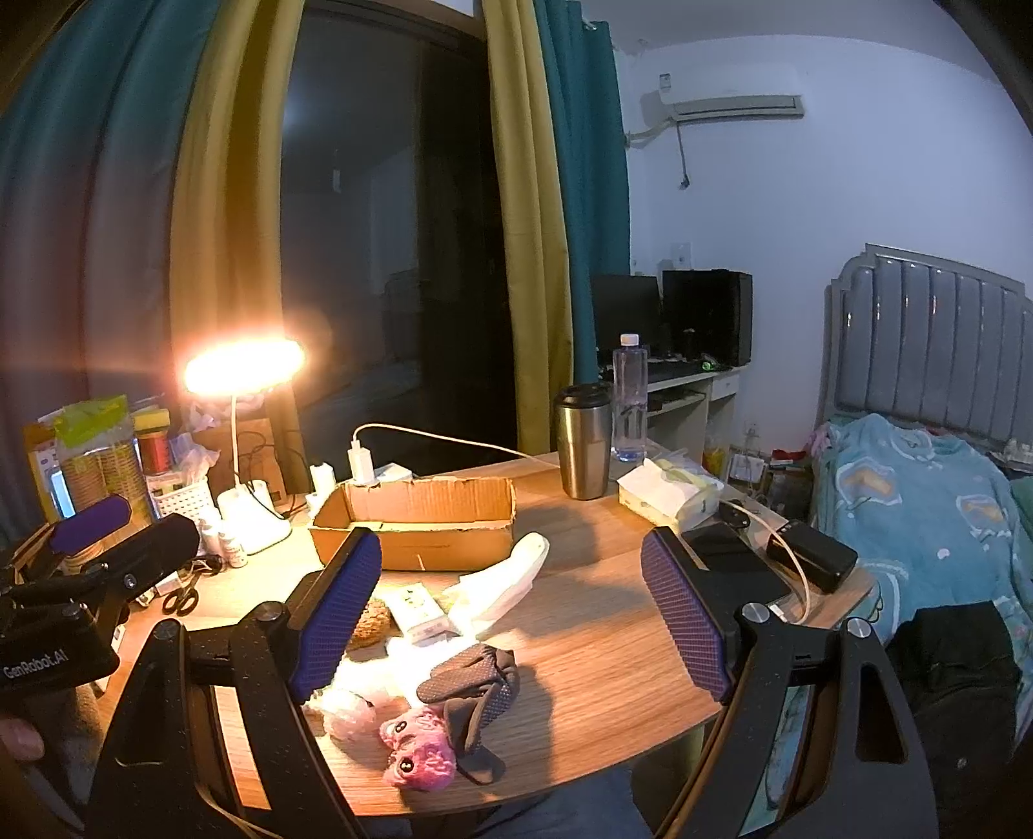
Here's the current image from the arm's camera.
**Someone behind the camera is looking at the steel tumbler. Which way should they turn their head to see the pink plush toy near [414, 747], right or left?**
Left.

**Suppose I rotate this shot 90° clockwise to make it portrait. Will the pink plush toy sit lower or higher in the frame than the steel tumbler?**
Higher.

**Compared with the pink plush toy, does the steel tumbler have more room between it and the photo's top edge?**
No.

